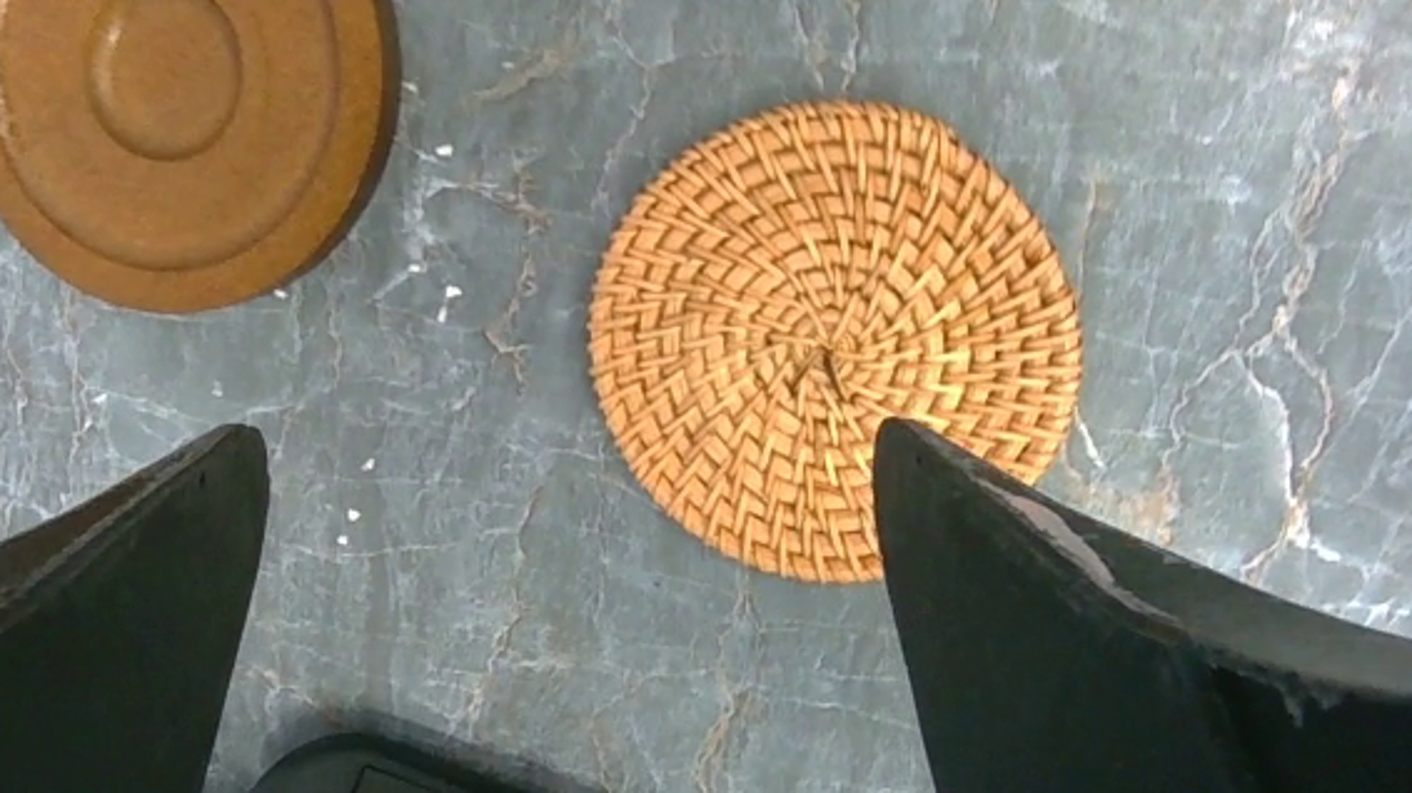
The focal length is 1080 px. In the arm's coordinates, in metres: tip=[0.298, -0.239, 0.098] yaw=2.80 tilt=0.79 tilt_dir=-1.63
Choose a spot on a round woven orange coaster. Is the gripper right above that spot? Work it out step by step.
Round woven orange coaster: pixel (829, 297)
Where the gripper would land: (675, 349)
Offset right in the image: about 0.032 m
Offset up in the image: about 0.012 m
Image right, in the arm's axes = (cos(yaw), sin(yaw)) = (cos(2.80), sin(2.80)) = (-0.942, 0.335)
Image up, in the arm's axes = (-sin(yaw), cos(yaw)) = (-0.335, -0.942)
Move = offset right * image right + offset up * image up = 0.032 * (-0.942, 0.335) + 0.012 * (-0.335, -0.942) = (-0.034, -0.001) m
Target = tip + move = (0.298, -0.239) + (-0.034, -0.001) = (0.264, -0.240) m
Distance to move = sqrt((-0.034)^2 + (-0.001)^2) = 0.034 m
Lined up (within 0.02 m)? 0.034 >= 0.02, so no
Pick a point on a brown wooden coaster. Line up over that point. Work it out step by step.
Brown wooden coaster: pixel (168, 41)
Where the gripper would land: (675, 349)
Offset right in the image: about -0.114 m
Offset up in the image: about 0.068 m
Image right, in the arm's axes = (cos(yaw), sin(yaw)) = (cos(2.80), sin(2.80)) = (-0.942, 0.335)
Image up, in the arm's axes = (-sin(yaw), cos(yaw)) = (-0.335, -0.942)
Move = offset right * image right + offset up * image up = -0.114 * (-0.942, 0.335) + 0.068 * (-0.335, -0.942) = (0.085, -0.102) m
Target = tip + move = (0.298, -0.239) + (0.085, -0.102) = (0.383, -0.341) m
Distance to move = sqrt(0.085^2 + (-0.102)^2) = 0.133 m
Lined up before the move (within 0.02 m)? 0.133 >= 0.02, so no
